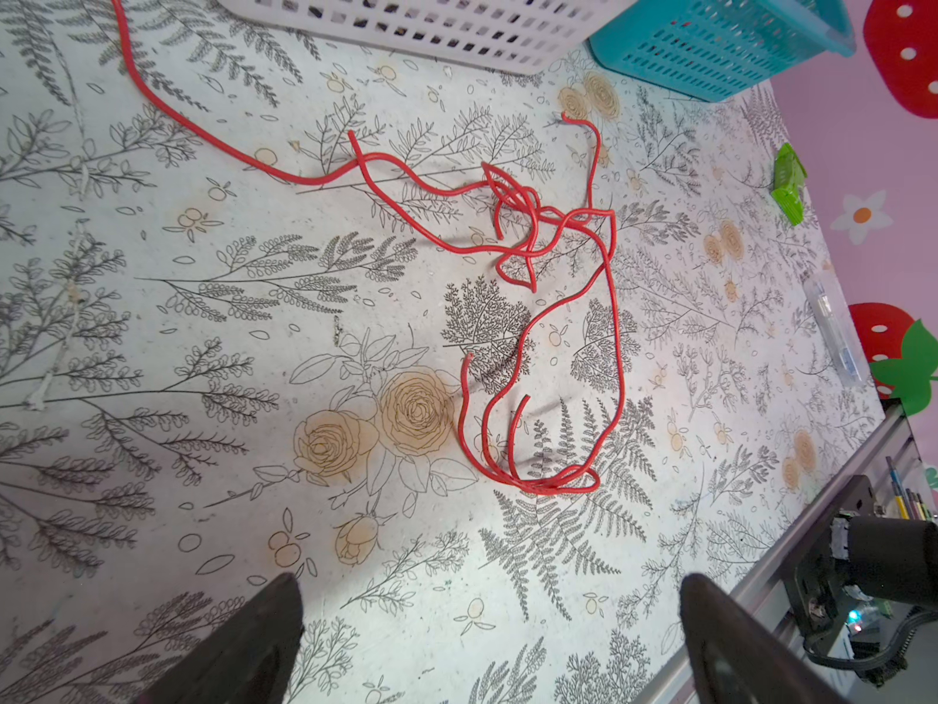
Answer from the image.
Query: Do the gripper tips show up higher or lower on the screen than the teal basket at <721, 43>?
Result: In the frame, the gripper tips appear lower than the teal basket at <721, 43>.
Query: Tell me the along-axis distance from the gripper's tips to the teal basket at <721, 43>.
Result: Approximately 0.310 m.
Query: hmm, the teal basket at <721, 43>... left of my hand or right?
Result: I'm going with right.
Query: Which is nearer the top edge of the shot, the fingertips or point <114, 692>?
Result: The fingertips are nearer the top of the shot than point <114, 692>.
